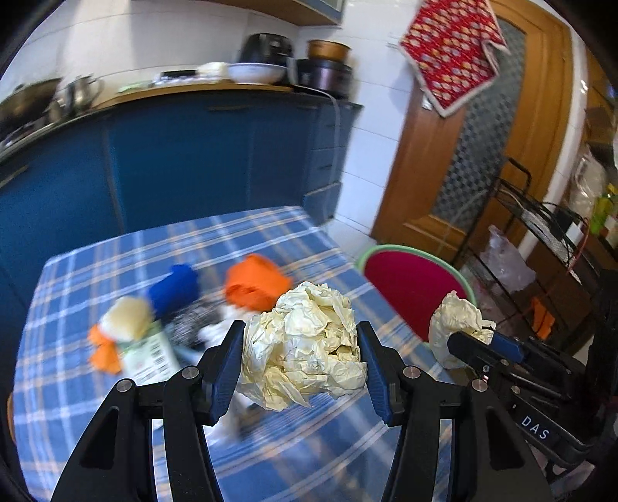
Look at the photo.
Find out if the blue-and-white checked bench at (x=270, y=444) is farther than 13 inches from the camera no
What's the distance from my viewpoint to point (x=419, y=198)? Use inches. The depth is 45.3 inches.
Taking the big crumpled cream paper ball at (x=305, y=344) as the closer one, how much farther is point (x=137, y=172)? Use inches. By about 14.2 inches.
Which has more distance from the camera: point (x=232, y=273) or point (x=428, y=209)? The more distant is point (x=428, y=209).
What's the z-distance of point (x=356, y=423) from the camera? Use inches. Its depth is about 7.5 inches.
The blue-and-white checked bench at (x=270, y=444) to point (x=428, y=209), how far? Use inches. Roughly 51.2 inches in a straight line.
